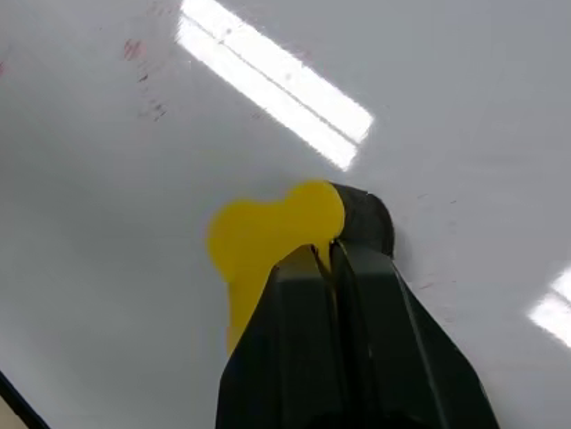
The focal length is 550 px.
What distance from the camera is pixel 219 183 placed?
0.15 m

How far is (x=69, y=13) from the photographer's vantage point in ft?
0.57

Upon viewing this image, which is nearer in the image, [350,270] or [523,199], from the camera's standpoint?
[350,270]

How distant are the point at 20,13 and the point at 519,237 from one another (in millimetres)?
169

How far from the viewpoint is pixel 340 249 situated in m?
0.10

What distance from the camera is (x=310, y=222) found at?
4.22 inches

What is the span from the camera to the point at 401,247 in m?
0.14

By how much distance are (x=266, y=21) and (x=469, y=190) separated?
0.07 metres

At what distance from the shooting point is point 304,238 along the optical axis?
0.11m

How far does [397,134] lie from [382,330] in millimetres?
85

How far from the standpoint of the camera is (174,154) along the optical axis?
159mm

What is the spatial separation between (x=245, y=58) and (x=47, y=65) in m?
0.07

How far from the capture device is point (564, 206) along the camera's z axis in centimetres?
13.2

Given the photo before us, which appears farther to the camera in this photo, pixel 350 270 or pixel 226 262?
pixel 226 262

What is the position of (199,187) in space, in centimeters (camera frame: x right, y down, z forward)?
(-2.5, -0.8, 15.6)

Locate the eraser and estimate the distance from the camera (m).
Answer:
[267, 235], 0.111 m

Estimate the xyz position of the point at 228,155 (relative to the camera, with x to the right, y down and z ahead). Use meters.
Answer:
(-0.016, -0.017, 0.155)
